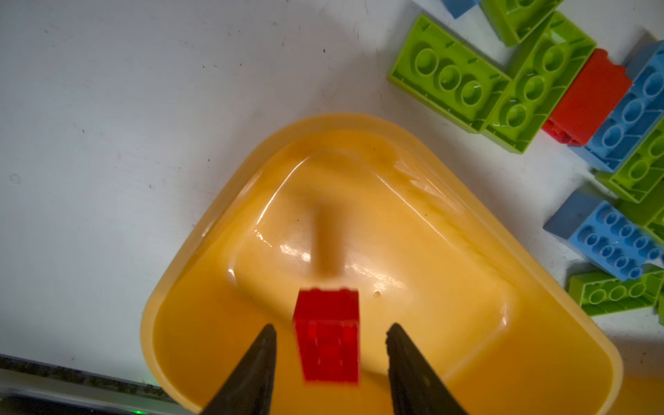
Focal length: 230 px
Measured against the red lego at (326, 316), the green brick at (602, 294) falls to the right in the image.
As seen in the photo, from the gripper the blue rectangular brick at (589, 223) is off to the right.
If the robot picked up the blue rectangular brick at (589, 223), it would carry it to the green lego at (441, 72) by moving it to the left in the frame.
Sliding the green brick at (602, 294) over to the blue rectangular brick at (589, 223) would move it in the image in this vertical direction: up.
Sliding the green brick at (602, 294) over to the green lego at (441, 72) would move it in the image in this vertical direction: up.
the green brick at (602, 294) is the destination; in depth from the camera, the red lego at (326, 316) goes farther
